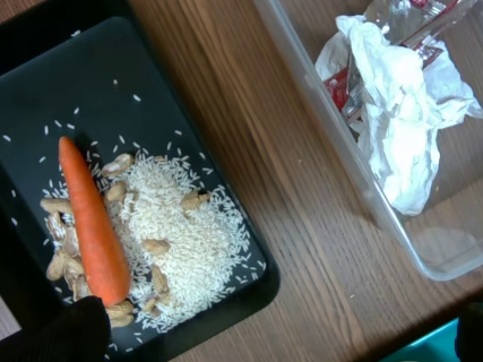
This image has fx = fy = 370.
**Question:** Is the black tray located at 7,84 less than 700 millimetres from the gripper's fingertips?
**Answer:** yes

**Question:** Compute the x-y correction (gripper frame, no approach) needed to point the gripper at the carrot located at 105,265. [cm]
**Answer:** 13.6 centimetres left / 10.4 centimetres down

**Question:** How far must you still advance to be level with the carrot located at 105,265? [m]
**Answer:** 0.154 metres

